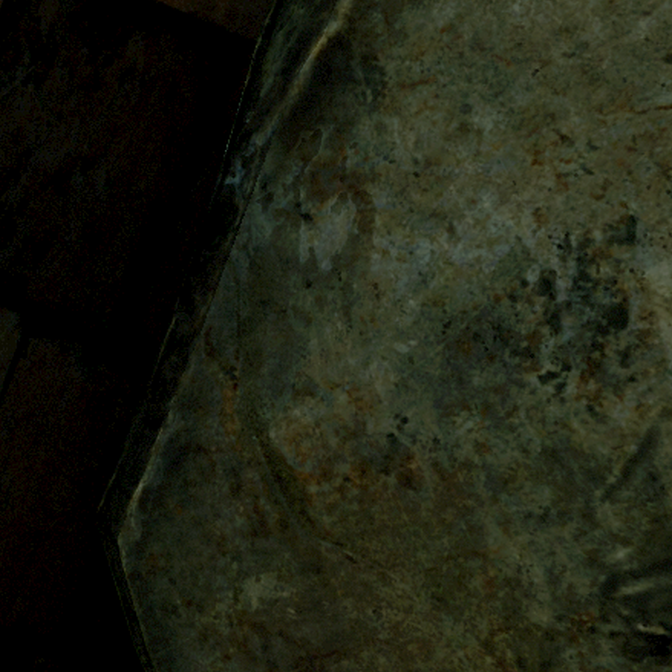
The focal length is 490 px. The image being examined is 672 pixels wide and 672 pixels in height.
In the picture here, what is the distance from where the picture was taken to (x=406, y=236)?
101 cm

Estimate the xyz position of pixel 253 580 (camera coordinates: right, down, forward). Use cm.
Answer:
(-19, 55, 114)

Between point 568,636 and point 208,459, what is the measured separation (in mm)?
821

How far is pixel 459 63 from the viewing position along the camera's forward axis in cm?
96

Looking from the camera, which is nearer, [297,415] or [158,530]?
[297,415]

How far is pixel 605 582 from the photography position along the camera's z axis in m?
0.99

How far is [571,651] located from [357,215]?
97 centimetres

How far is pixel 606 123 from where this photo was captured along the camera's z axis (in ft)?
2.98

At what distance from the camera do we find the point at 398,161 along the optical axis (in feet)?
3.28

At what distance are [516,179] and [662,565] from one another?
76cm

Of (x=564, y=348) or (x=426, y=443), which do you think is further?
(x=426, y=443)

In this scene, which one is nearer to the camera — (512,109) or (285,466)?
(512,109)

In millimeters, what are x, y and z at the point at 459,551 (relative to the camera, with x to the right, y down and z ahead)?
(252, 436, 1046)

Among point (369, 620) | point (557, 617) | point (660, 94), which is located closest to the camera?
point (660, 94)

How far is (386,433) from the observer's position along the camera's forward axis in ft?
3.48

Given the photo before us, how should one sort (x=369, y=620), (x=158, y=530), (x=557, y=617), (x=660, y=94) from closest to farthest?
(x=660, y=94) < (x=557, y=617) < (x=369, y=620) < (x=158, y=530)

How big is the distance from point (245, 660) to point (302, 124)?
1.21 m

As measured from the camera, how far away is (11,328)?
1730 millimetres

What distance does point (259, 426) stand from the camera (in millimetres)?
1130

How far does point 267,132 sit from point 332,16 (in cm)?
28

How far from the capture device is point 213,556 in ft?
3.82

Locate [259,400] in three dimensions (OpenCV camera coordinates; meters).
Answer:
(-0.18, 0.14, 1.13)

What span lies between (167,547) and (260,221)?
0.80 meters
